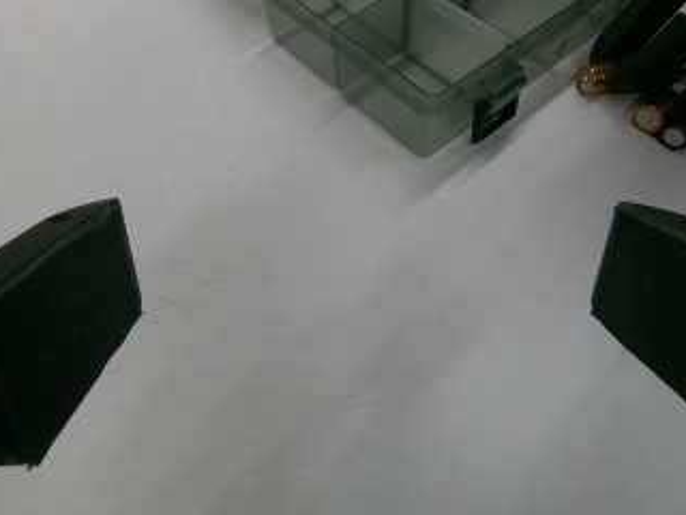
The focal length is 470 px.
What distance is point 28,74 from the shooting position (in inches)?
10.55

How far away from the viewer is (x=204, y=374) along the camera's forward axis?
0.590ft

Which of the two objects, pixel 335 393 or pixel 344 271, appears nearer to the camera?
pixel 335 393

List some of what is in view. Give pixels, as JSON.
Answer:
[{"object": "clear grey compartment box", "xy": [421, 65]}]

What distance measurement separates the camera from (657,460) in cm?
15.9

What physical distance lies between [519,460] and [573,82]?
191 millimetres

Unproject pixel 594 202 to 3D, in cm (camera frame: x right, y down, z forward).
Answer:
(11.2, -2.4, 20.8)

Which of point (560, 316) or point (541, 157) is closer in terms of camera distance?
point (560, 316)

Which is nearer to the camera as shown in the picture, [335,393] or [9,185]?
[335,393]

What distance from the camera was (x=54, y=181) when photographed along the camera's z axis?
229 mm

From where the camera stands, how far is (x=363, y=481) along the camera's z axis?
160 millimetres

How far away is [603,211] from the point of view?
0.206m

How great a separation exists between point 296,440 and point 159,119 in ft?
0.589

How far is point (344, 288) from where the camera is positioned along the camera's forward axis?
0.195m

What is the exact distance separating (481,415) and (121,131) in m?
0.220

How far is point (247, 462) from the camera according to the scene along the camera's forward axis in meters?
0.164

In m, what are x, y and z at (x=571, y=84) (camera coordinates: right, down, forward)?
(0.119, -0.090, 0.242)

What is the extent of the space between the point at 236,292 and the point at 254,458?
0.216 feet
